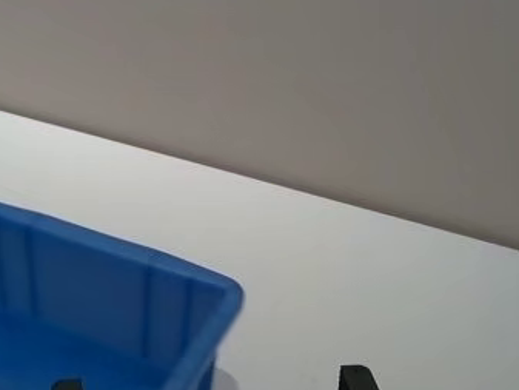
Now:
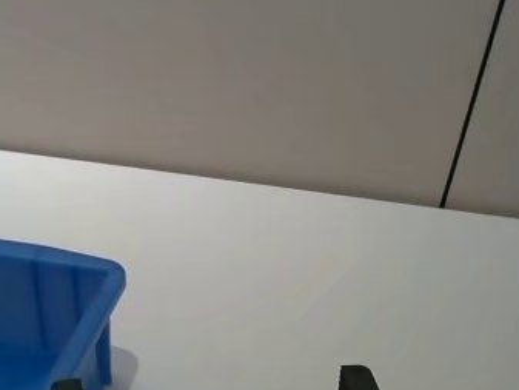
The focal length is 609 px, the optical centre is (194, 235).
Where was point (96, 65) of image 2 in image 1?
[226, 68]
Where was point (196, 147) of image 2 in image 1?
[318, 165]
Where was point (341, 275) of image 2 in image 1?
[466, 327]
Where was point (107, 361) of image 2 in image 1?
[208, 383]
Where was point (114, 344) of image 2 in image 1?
[218, 366]
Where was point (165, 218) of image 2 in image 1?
[278, 236]
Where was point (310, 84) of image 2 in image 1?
[455, 113]
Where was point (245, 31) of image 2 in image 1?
[392, 49]
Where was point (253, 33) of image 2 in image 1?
[400, 52]
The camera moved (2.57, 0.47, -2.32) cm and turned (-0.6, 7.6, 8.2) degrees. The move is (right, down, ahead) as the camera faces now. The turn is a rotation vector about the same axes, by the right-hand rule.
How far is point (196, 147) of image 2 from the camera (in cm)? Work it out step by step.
In image 1: (318, 165)
Lens distortion: small
Without the rotation = (318, 165) rotated by (0.6, -7.6, -8.2) degrees = (225, 149)
Disparity in x = 225 − 196 = 29 px
Pixels from centre = 225 − 194 = 31 px
Depth = (focal length × move right − pixels from centre × move ahead) ÷ disparity = (609 × 2.57 − 31 × (-2.32)) ÷ 29 = (1565.13 − (-71.92)) ÷ 29 = 1637.05 ÷ 29 = 56.4 cm
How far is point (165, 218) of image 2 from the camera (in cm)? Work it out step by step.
In image 1: (278, 236)
Lens distortion: small
Without the rotation = (278, 236) rotated by (0.6, -7.6, -8.2) degrees = (196, 224)
Disparity in x = 196 − 165 = 31 px
Pixels from centre = 196 − 194 = 2 px
Depth = (focal length × move right − pixels from centre × move ahead) ÷ disparity = (609 × 2.57 − 2 × (-2.32)) ÷ 31 = (1565.13 − (-4.64)) ÷ 31 = 1569.77 ÷ 31 = 50.6 cm
